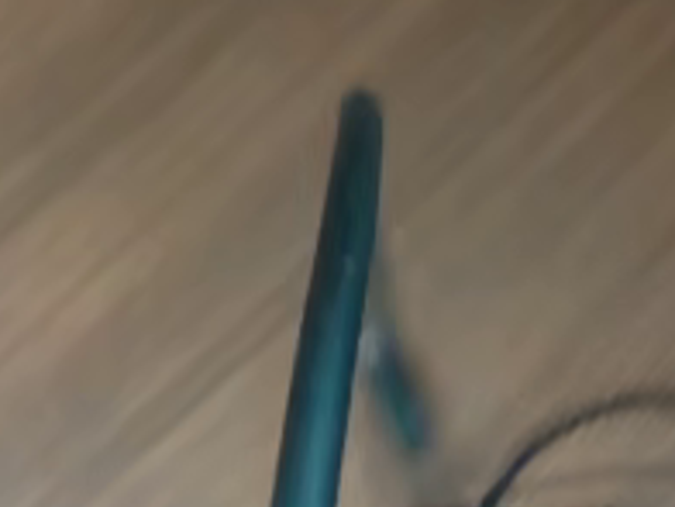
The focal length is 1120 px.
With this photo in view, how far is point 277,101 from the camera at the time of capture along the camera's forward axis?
487mm

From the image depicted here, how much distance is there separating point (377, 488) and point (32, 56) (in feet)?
0.851

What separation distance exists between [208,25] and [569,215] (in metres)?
0.186

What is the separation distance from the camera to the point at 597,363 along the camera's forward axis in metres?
0.422

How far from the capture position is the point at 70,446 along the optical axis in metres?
0.452

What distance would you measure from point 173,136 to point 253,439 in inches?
5.52

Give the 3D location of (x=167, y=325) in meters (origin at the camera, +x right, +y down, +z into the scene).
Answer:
(-0.071, 0.029, 0.461)

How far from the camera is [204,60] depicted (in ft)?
1.643

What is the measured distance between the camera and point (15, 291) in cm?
48.1

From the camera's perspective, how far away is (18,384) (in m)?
0.465

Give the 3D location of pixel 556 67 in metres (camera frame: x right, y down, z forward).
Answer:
(0.090, -0.078, 0.466)

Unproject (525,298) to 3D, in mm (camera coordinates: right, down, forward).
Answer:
(71, 17, 436)

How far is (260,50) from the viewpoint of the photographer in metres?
0.497

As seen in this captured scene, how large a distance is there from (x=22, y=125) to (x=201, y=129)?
0.088m

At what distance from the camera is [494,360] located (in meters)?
0.430

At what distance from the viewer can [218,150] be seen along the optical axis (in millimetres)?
484
